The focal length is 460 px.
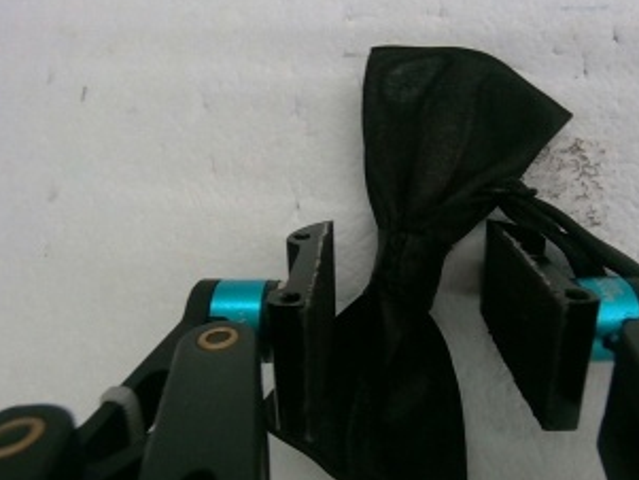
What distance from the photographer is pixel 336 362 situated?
0.09 m

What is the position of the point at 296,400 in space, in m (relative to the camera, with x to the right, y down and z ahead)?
(-0.004, 0.025, 0.073)

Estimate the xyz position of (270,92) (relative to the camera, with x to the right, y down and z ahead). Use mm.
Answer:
(-13, -40, 127)

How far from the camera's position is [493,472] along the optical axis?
0.10 meters

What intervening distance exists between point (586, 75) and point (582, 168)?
0.073 feet

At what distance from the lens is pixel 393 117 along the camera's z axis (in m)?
0.09

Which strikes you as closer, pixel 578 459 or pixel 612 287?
pixel 612 287

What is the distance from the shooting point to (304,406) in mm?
73

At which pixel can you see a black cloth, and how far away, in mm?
(455, 124), 90 mm

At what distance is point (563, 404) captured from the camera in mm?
66

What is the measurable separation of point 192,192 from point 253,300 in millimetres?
62

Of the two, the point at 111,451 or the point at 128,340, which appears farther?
the point at 128,340

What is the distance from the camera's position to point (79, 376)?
139mm

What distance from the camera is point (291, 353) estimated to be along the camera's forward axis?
72mm

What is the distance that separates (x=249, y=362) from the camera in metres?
0.06

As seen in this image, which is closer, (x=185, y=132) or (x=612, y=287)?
(x=612, y=287)

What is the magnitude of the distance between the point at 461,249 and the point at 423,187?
16 millimetres
